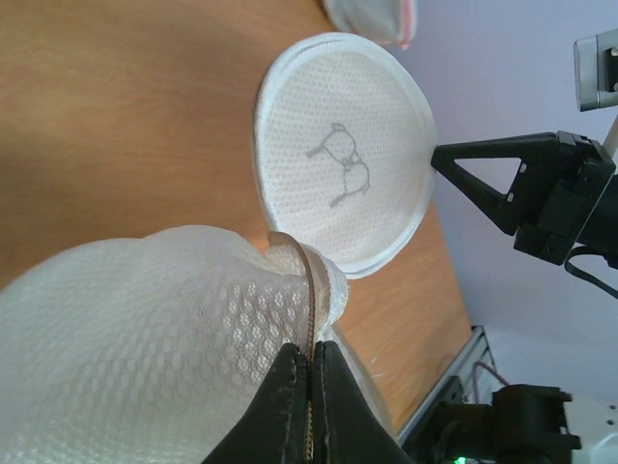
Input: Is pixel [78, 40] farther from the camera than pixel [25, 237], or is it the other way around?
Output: pixel [78, 40]
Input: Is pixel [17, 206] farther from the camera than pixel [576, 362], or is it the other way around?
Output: pixel [576, 362]
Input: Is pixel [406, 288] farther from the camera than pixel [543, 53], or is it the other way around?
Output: pixel [543, 53]
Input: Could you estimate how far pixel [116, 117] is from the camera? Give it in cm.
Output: 26.1
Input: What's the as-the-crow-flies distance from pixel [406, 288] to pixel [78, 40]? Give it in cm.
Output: 46.7
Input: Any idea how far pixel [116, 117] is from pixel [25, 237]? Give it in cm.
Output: 10.3
